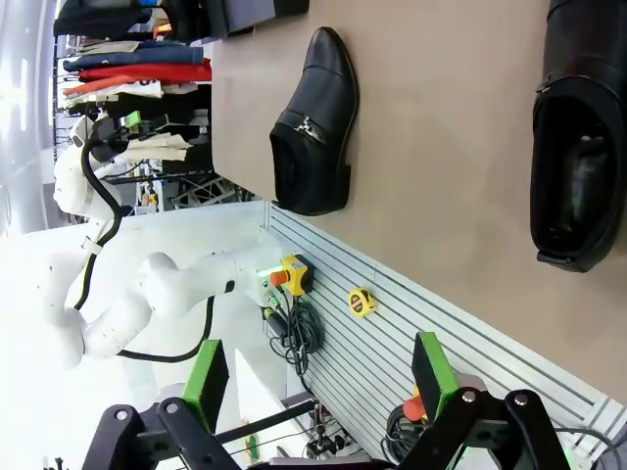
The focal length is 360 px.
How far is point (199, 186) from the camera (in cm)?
360.8
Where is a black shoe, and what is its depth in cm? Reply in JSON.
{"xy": [310, 134], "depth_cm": 45.2}
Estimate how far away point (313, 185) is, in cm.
47.8
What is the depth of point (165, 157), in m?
1.771
